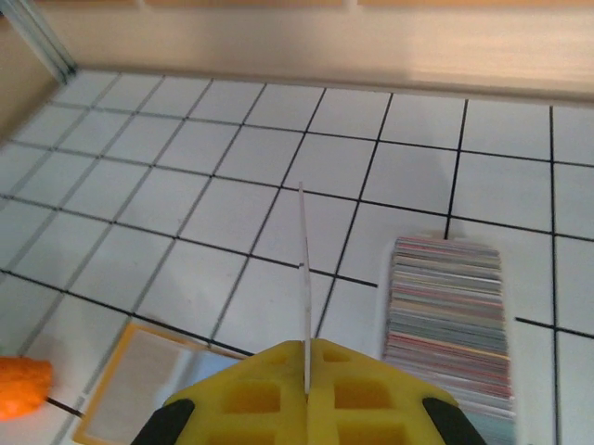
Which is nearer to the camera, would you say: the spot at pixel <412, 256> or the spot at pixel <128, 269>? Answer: spot at pixel <412, 256>
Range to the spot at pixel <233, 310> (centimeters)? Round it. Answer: 38
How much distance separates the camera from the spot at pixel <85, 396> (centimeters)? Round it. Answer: 35
